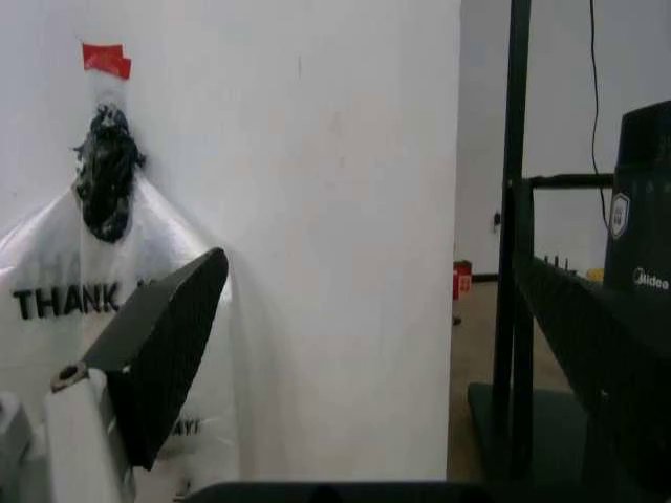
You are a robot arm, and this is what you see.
how far away is pixel (441, 369) from the camera in this shot
A) 0.563 meters B) 1.228 meters C) 0.259 meters
=> A)
How far would I have to move to get from pixel (247, 314) to pixel (213, 200) in a straight line?
A) 0.072 meters B) 0.135 meters
=> B)
Which one is more distant from the lens: pixel (561, 452) or pixel (213, 200)?
A) pixel (561, 452) B) pixel (213, 200)
=> A)
